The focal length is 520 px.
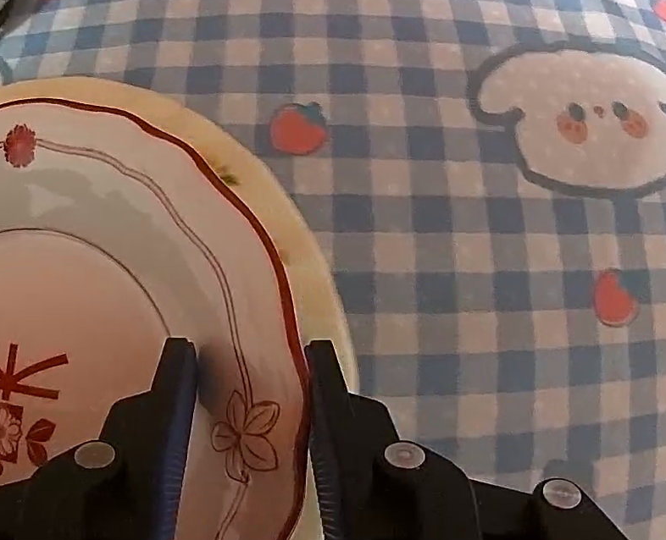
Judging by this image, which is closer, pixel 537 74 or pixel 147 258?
pixel 147 258

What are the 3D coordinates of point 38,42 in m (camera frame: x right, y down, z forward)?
(-0.136, -0.107, 0.200)

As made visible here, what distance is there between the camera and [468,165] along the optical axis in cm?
19.4

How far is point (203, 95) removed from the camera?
0.643 ft

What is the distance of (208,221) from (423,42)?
14.1 cm

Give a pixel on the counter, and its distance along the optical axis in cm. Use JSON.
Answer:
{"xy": [417, 70], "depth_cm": 20.4}

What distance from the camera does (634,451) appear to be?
171 mm

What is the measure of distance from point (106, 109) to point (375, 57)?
12.1cm

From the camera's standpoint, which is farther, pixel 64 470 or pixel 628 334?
pixel 628 334

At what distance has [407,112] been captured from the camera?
0.198 metres

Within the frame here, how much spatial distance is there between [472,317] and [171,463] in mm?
127

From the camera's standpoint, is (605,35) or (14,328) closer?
(14,328)

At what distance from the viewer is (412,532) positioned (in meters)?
0.067

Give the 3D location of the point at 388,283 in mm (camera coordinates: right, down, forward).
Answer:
(19, 5, 181)

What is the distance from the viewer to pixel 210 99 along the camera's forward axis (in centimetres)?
19.6

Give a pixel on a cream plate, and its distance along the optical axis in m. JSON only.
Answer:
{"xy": [300, 255], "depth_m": 0.132}

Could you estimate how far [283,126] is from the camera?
194 mm

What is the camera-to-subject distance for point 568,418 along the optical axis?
6.80 inches

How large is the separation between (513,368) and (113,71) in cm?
19.9
